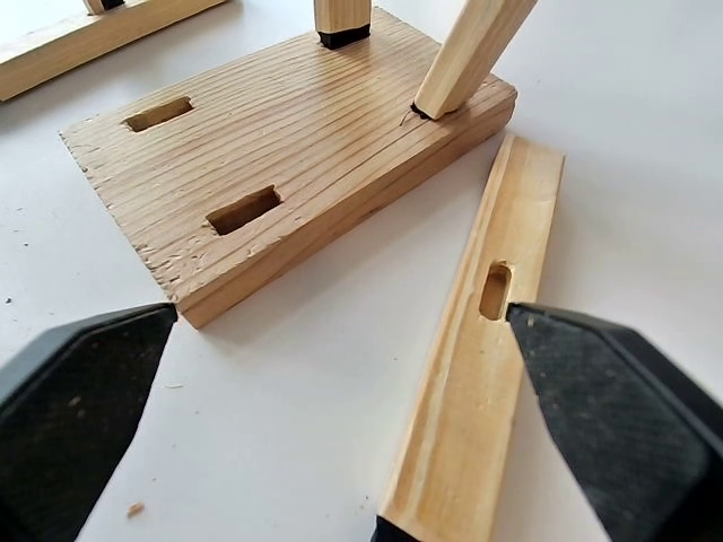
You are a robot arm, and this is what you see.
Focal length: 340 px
Which is nearest the camera out of point [376, 411] and point [116, 270]? Reply in plain English.
Answer: Between point [116, 270] and point [376, 411], the nearer to the camera turns out to be point [376, 411].
Given point [94, 412] and point [26, 242], return the one farther from the camera. Reply in plain English.
Answer: Measured from the camera, the farther of point [94, 412] and point [26, 242] is point [26, 242].
What's the camera depth reading for point [292, 363]? Reply in plain English.
Answer: From the viewpoint of this photo, point [292, 363] is 14.3 centimeters away.
Work out how far point [113, 174] is from the camera's viewpoint. Reply in plain English.
Answer: From where the picture was taken, point [113, 174] is about 16.2 centimeters away.
Find out if point [262, 143] is farther than 40 centimeters from the camera
Return a boolean.
Answer: false
